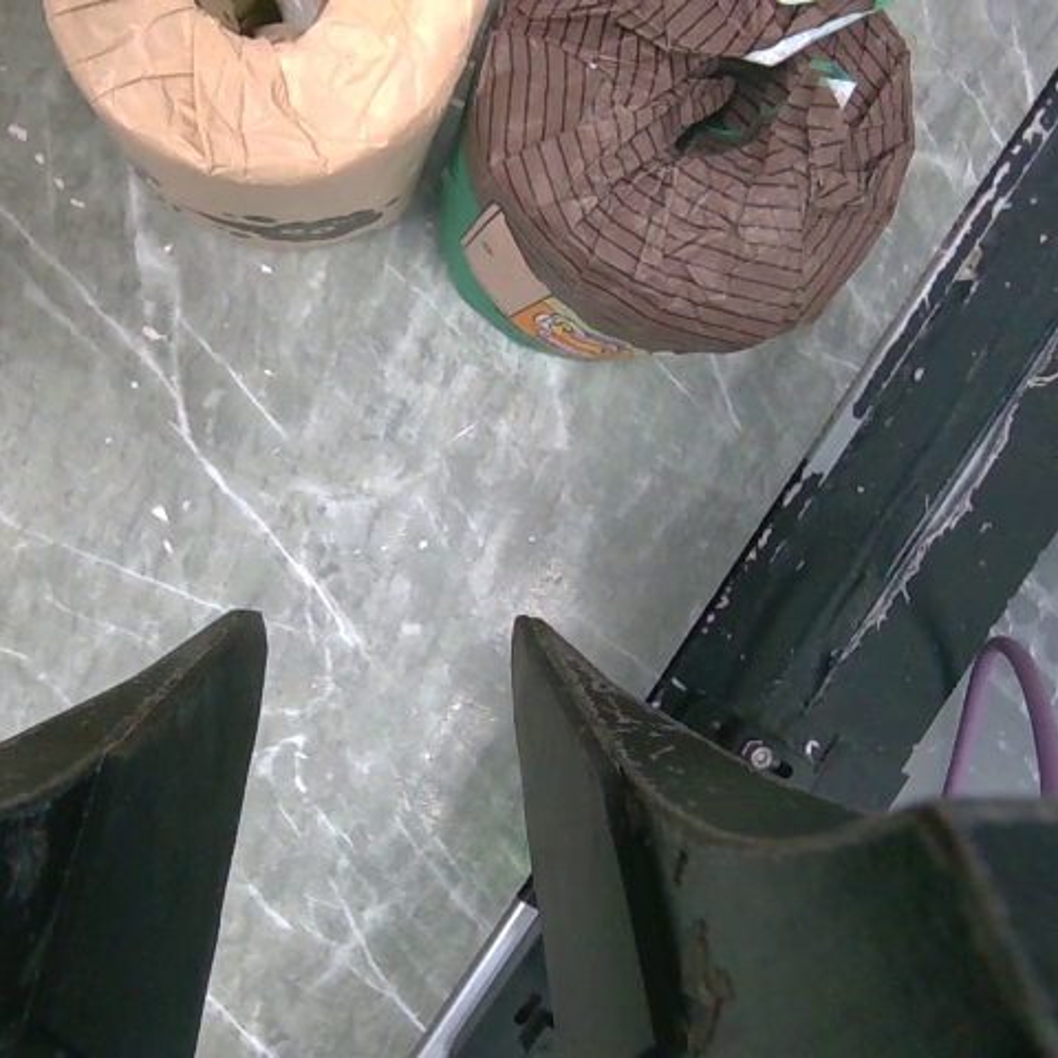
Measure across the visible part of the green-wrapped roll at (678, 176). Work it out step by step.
Real size ≈ 11.2 cm
Edges: (472, 176), (902, 176)
Apparent size = 902 - 472 = 430 px
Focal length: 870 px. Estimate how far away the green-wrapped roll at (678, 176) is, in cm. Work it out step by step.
Distance = focal length * real size / apparent size = 870 * 11.2 / 430 = 22.7 cm
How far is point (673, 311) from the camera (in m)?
0.226
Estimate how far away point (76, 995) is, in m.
0.077
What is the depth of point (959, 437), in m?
0.367
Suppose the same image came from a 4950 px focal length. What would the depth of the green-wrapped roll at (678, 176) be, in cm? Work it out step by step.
Distance = focal length * real size / apparent size = 4950 * 11.2 / 430 = 128.9 cm
